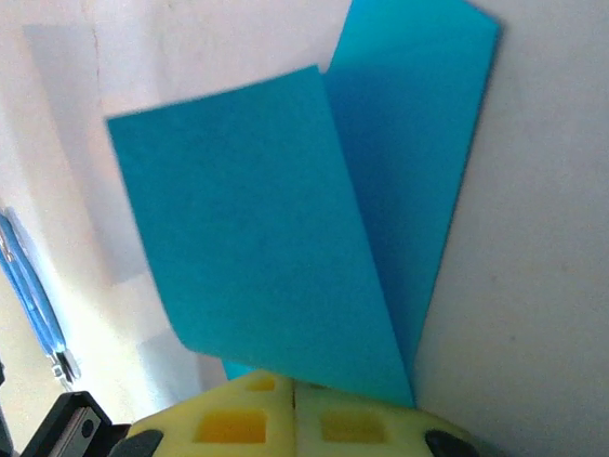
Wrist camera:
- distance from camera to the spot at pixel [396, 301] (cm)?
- approximately 6.3 centimeters
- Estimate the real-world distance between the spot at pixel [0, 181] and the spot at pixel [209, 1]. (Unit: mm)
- approximately 387 millimeters
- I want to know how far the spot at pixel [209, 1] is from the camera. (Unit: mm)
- approximately 72 millimeters
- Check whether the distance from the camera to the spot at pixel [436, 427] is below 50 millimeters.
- no
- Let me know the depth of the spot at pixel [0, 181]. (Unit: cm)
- approximately 36.5 centimeters
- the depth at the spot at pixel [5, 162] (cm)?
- approximately 30.0 centimeters
